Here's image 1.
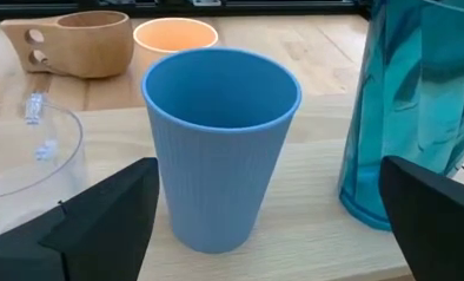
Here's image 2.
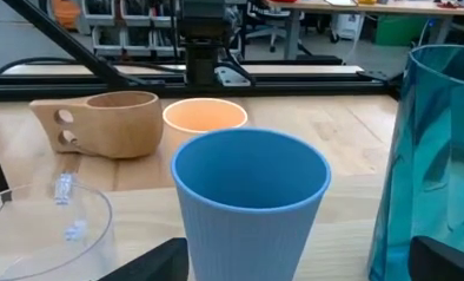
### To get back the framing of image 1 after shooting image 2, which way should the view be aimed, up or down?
down

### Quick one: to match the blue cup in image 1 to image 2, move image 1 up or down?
down

